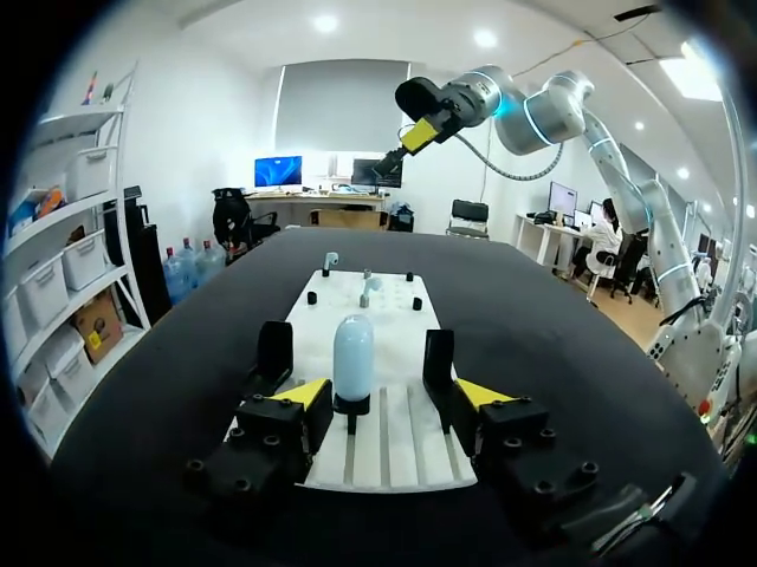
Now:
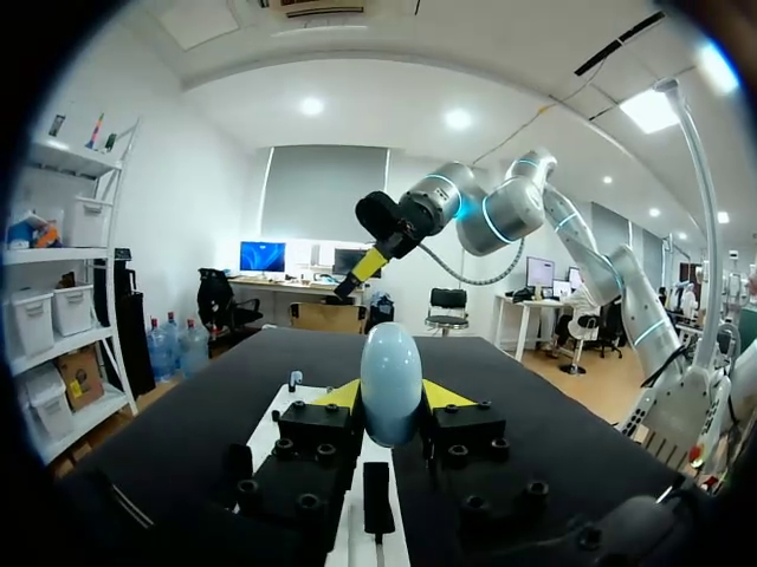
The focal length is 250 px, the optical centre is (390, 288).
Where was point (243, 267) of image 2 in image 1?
[258, 184]
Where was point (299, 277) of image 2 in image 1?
[317, 187]
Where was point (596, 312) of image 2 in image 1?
[615, 250]
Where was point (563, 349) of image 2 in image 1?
[578, 281]
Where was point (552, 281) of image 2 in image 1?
[574, 211]
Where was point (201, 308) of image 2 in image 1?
[217, 228]
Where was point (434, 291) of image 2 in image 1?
[456, 202]
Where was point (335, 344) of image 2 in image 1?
[364, 238]
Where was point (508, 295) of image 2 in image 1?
[529, 216]
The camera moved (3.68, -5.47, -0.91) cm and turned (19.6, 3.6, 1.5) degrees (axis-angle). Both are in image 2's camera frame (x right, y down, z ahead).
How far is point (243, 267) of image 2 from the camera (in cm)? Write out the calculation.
Match in image 1: (258, 184)
Lens distortion: too large to triangulate
Depth ≈ 250.1 cm
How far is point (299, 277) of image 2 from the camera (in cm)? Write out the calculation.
Match in image 1: (317, 187)
Lens distortion: too large to triangulate
Depth ≈ 256.7 cm
